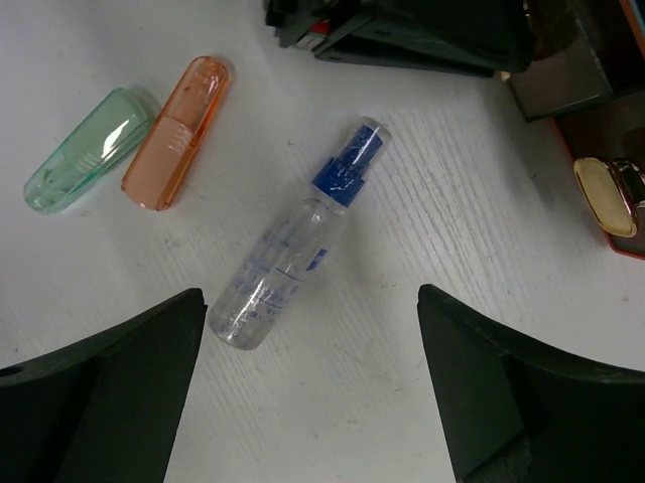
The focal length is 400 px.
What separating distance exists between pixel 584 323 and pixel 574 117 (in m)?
0.114

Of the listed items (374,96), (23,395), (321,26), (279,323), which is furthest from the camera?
(279,323)

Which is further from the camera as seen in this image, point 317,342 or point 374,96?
point 317,342

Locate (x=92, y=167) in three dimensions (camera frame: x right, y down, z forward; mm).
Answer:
(-122, -40, 207)

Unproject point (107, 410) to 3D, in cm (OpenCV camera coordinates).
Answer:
(-4.6, 3.5, 8.4)

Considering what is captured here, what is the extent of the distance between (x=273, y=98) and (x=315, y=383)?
16.2 cm

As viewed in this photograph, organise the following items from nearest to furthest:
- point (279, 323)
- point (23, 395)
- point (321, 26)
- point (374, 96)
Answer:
point (23, 395), point (321, 26), point (374, 96), point (279, 323)

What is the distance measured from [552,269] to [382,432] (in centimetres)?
13.5

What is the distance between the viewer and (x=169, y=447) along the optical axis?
11.7cm

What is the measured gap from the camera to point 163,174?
205 mm

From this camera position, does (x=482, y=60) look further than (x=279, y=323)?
No

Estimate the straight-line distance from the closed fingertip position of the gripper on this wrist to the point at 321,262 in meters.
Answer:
0.074

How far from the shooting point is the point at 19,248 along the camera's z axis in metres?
0.228

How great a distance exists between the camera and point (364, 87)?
206 millimetres

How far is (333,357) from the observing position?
0.756ft

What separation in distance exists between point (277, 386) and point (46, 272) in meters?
0.151

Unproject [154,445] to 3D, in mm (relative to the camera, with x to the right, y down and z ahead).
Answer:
(-46, 54, 106)

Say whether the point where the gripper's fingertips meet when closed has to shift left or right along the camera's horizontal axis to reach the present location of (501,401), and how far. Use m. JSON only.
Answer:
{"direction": "right", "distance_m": 0.041}

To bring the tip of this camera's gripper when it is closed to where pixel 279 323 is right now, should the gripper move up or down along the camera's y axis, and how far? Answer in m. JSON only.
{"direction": "down", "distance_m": 0.026}

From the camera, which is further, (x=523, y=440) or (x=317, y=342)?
(x=317, y=342)

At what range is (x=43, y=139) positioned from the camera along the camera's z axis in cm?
21.8

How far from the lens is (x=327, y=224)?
0.637 feet

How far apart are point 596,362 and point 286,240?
138 mm

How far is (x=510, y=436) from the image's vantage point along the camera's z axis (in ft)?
0.252

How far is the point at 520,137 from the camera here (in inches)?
8.14

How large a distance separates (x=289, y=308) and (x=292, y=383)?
46mm

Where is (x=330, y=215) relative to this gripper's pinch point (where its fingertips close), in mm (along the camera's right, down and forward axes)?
(8, -33, 44)
